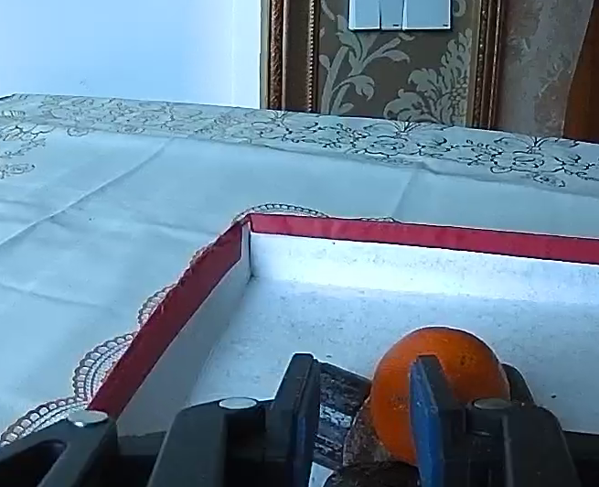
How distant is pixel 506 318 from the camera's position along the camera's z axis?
12.24 inches

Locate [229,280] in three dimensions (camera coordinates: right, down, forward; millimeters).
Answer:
(-33, 17, 320)

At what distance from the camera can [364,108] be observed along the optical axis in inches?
38.86

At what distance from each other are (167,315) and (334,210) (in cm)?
19.6

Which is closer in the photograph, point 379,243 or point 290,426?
point 290,426

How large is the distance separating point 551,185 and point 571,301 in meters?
0.191

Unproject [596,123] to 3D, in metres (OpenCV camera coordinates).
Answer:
(0.545, -0.219, 1.164)

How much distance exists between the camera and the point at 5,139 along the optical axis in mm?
575

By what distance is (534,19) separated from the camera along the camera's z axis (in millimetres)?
1127

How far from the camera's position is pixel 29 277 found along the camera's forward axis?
0.347 meters

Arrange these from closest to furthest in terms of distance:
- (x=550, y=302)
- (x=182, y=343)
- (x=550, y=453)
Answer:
(x=550, y=453)
(x=182, y=343)
(x=550, y=302)

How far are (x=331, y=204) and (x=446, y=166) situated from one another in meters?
0.126

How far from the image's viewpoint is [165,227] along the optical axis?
0.410 meters

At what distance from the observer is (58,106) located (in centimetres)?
69.2

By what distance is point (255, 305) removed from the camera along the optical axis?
324 millimetres

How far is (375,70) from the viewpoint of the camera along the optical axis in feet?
3.185

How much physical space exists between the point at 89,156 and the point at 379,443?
0.401 metres

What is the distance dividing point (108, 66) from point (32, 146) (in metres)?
0.344

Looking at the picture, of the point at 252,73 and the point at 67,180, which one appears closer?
the point at 67,180

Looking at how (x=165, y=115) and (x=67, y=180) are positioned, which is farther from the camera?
(x=165, y=115)

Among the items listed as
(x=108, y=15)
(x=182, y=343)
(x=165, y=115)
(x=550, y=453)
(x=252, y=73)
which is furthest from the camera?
(x=252, y=73)

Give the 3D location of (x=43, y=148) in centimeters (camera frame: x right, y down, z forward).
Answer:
(-21.8, -7.7, 54.8)

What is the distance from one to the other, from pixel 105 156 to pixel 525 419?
48.0cm
